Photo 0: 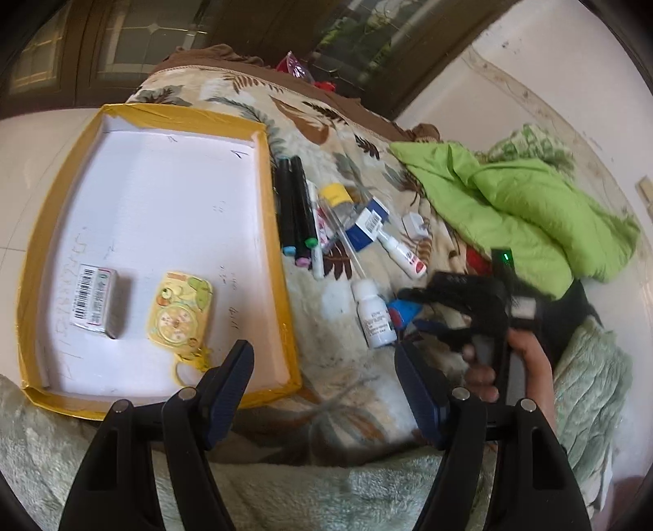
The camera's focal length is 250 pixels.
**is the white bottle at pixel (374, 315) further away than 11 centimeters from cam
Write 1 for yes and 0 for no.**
1

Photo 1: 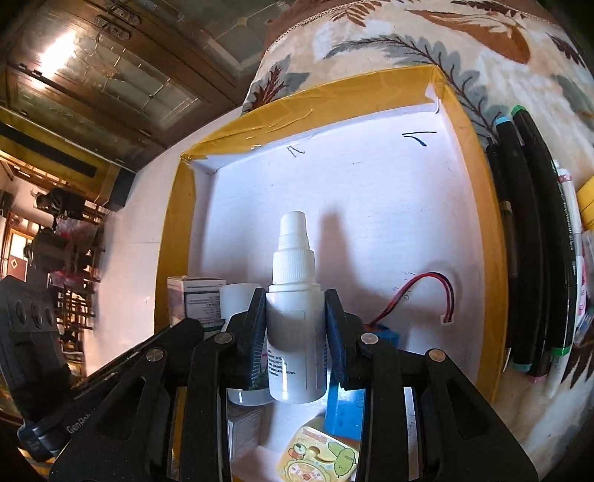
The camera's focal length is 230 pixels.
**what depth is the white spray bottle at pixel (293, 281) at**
10.4 centimeters

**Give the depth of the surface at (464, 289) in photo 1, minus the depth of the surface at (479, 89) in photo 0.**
-62.4 centimeters

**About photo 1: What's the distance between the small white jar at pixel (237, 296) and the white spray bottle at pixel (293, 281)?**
4.6 centimeters

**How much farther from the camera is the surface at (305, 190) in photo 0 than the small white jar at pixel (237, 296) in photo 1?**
15.6 centimeters

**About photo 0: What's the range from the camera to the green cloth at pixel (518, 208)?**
40.9 centimeters

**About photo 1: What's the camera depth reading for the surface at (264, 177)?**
17.7 centimeters

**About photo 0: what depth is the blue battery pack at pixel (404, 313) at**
30.4 centimeters

